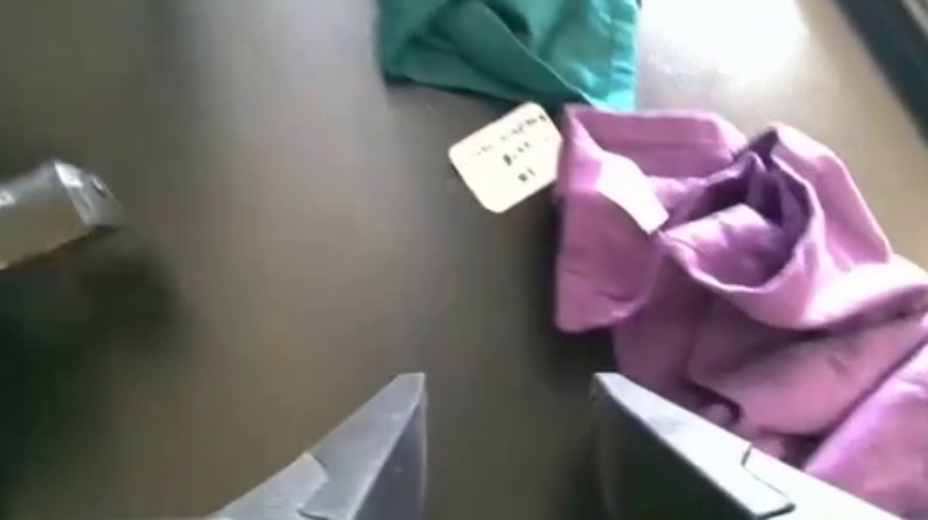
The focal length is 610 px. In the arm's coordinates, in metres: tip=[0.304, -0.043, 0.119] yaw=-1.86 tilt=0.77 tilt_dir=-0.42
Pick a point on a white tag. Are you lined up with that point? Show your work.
White tag: at (504, 149)
Going straight down, the gripper lands at: (444, 474)
Error right in the picture ~ 0.025 m
Error up in the picture ~ 0.140 m
Picture right, in the arm's axes = (cos(yaw), sin(yaw)) = (cos(-1.86), sin(-1.86)) = (-0.285, -0.958)
Picture up, in the arm's axes = (-sin(yaw), cos(yaw)) = (0.958, -0.285)
Move = error right * picture right + error up * picture up = 0.025 * (-0.285, -0.958) + 0.140 * (0.958, -0.285) = (0.127, -0.064) m
New position = tip + move = (0.304, -0.043) + (0.127, -0.064) = (0.431, -0.107) m
Length of the move = sqrt(0.127**2 + (-0.064)**2) = 0.142 m
Lined up (within 0.02 m)? 0.142 >= 0.02, so no
